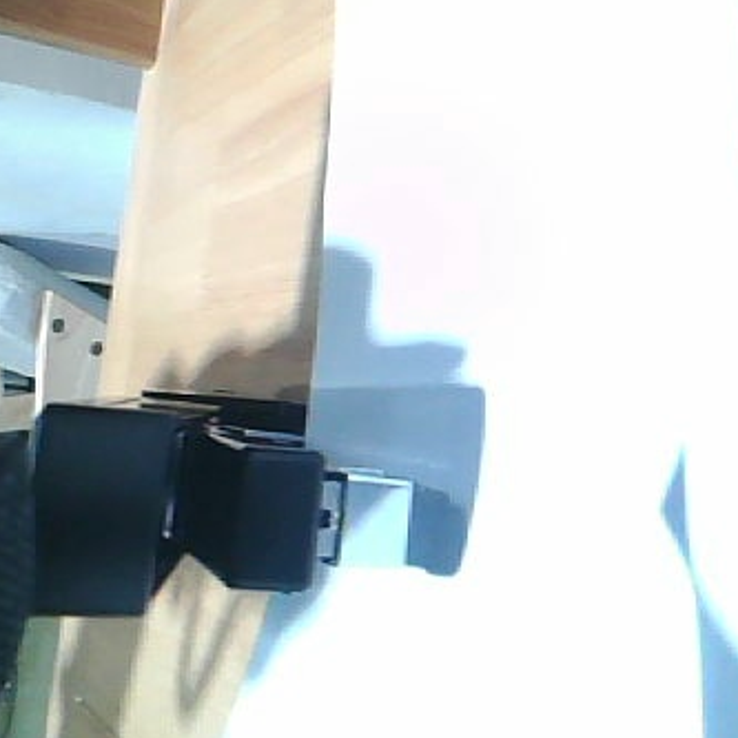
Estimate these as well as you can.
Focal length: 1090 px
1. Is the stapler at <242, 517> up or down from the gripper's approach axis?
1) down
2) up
1
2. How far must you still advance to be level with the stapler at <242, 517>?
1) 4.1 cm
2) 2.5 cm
1
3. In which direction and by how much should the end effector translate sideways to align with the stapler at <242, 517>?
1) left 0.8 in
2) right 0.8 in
1
